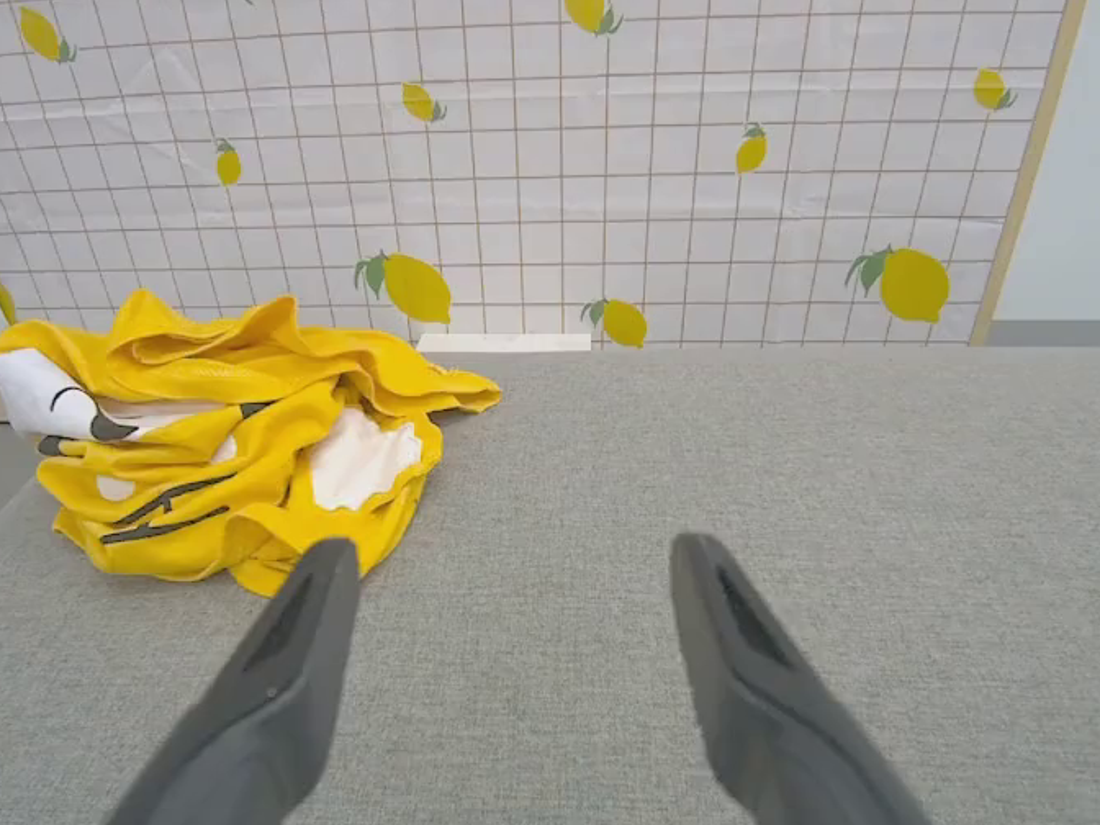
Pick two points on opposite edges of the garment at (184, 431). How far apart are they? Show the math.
Physical size ≈ 18.4 cm
Opposite edges: (7, 405), (428, 469)
Apparent size = √((428 − 7)² + (469 − 405)²) = 426 px
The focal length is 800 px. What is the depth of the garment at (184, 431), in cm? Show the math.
Depth = focal length × physical size / apparent size = 800 × 18.4 / 426 = 34.6 cm
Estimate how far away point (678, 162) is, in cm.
87.0
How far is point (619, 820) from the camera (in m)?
0.229
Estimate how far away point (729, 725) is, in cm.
8.6
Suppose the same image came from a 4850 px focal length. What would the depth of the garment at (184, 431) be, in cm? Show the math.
Depth = focal length × physical size / apparent size = 4850 × 18.4 / 426 = 209.5 cm
